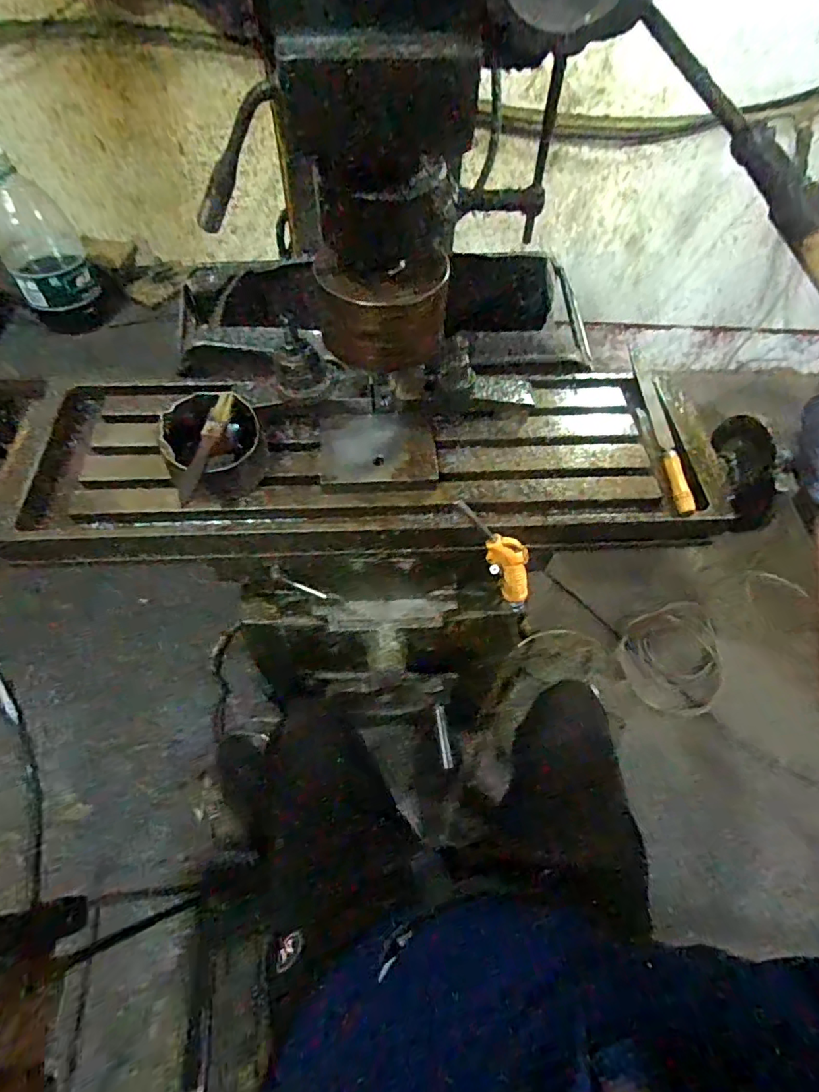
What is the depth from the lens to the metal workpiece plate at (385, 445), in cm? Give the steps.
Edges: (319, 452), (436, 450)
True size across the view: about 13.3 cm
Apparent size = sqrt((436 - 319)^2 + (452 - 450)^2) = 117 px
Focal length: about 530 px
Depth = focal length * true size / apparent size = 530 * 13.3 / 117 = 60.2 cm
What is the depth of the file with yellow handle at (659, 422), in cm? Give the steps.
Edges: (633, 350), (688, 515)
True size across the view: about 21.4 cm
Apparent size = sqrt((688 - 633)^2 + (515 - 350)^2) = 174 px
Depth = focal length * true size / apparent size = 530 * 21.4 / 174 = 65.2 cm
